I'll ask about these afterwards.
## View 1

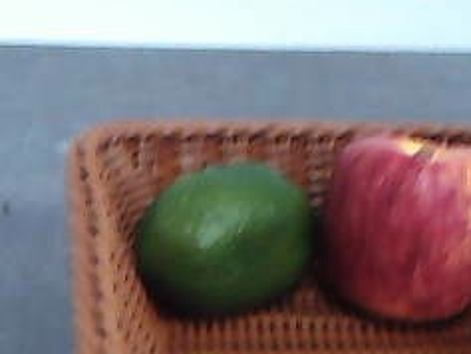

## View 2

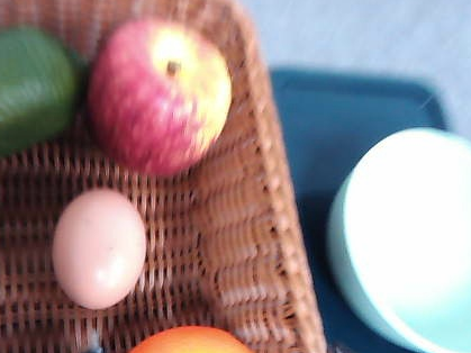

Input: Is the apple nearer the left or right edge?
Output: Left
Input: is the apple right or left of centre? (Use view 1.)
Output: Right
